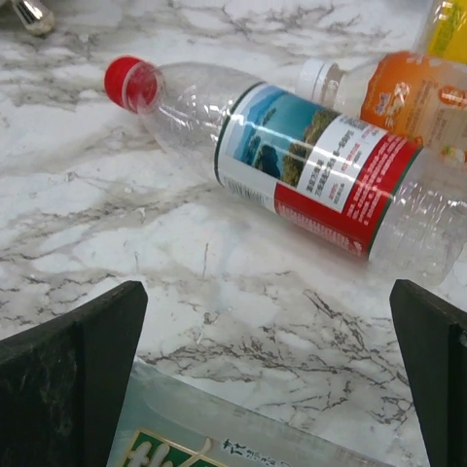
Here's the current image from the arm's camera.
Input: Tell me how wide the label at column 307, row 161 is. Give it in cm.
Output: 5.7 cm
Input: what depth is the red cap at column 130, row 80 at
Give it in cm.
Output: 24.8 cm
Input: Calculate the distance from the white cap at column 316, row 67 to the label at column 307, row 161. Give it in cm.
Output: 8.4 cm
Input: I'd like the real length of the label at column 307, row 161, please. Give it in cm.
Output: 8.9 cm
Input: What distance separates the white cap at column 316, row 67 from the camera? Give it in cm.
Output: 24.7 cm
